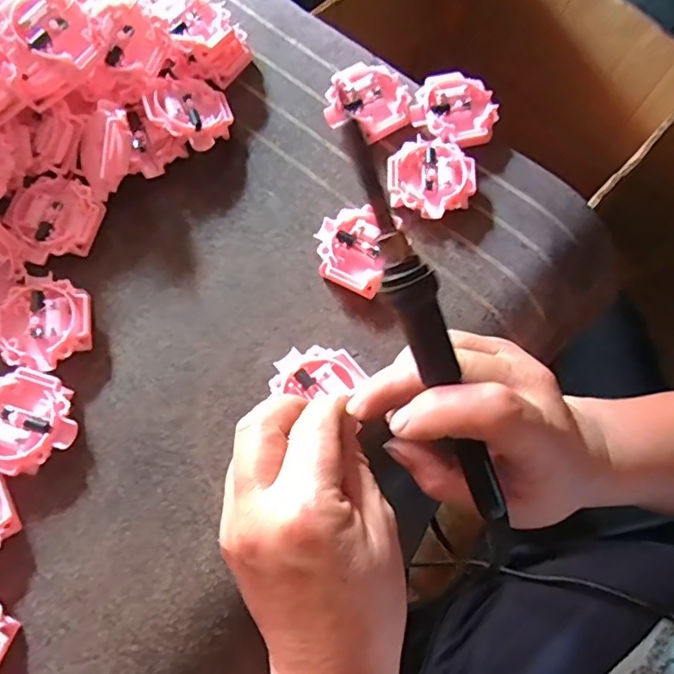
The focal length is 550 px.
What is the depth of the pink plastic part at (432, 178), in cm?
34.1
